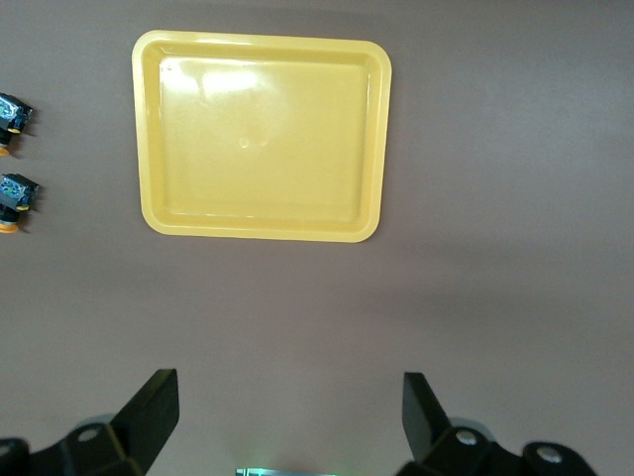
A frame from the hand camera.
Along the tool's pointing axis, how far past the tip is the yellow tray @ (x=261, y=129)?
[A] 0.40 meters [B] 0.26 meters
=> A
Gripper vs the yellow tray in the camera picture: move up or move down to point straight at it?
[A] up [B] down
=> A
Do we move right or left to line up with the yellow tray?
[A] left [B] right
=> A
